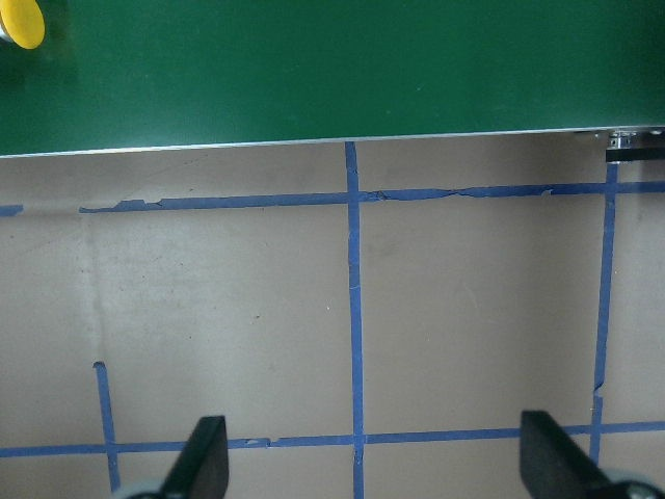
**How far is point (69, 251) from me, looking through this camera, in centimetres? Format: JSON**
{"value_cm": 44.8}

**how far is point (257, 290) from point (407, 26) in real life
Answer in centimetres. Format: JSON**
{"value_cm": 25.9}

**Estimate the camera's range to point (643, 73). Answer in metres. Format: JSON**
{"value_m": 0.355}

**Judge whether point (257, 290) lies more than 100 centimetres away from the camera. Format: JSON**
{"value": false}

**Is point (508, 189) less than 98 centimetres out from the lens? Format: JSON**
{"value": true}

